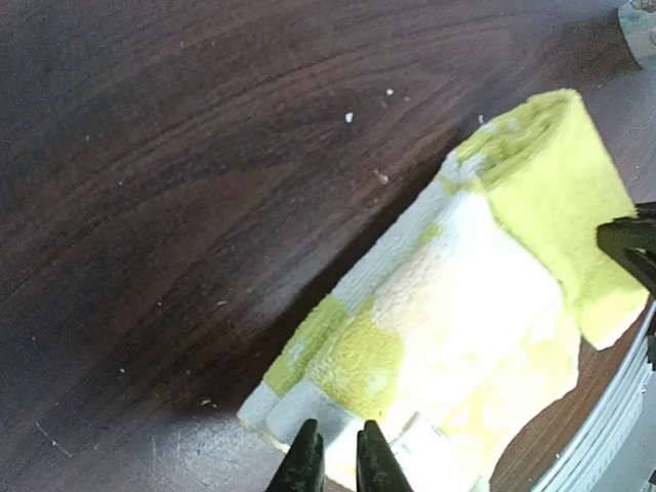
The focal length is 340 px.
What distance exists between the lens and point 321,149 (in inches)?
4.52

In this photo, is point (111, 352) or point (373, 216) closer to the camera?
point (111, 352)

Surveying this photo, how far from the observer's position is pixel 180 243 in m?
0.10

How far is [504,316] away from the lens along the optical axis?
0.409 ft

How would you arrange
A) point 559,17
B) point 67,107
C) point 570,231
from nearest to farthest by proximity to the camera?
point 67,107 < point 570,231 < point 559,17

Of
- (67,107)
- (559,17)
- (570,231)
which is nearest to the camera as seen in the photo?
(67,107)

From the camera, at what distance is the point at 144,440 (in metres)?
0.10

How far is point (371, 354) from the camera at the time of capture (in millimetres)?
102

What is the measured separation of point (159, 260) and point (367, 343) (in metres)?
0.07

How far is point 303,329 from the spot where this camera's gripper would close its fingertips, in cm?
3.6

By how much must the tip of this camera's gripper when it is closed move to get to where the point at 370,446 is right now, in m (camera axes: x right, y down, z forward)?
(0.007, -0.006, -0.017)

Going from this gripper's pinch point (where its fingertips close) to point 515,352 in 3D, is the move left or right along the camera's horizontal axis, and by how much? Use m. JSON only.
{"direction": "right", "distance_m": 0.076}

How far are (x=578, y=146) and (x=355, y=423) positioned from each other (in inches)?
5.14

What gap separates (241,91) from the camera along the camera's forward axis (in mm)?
103

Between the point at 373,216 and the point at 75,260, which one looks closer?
the point at 75,260

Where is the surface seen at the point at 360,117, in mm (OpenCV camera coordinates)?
(9, -51, 119)

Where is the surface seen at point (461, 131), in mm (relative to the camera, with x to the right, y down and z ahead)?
(54, -54, 136)

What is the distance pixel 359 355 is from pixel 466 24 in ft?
0.52

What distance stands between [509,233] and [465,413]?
0.08m

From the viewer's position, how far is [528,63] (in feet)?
0.50

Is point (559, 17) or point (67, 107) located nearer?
point (67, 107)

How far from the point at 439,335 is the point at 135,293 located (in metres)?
0.10

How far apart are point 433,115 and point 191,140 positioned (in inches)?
3.70

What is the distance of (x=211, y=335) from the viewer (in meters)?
0.11

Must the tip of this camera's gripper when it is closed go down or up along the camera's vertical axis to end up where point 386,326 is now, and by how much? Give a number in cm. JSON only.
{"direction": "up", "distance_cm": 3.1}

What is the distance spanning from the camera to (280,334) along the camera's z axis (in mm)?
114

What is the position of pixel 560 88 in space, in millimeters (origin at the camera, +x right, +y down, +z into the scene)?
(138, -103, 165)
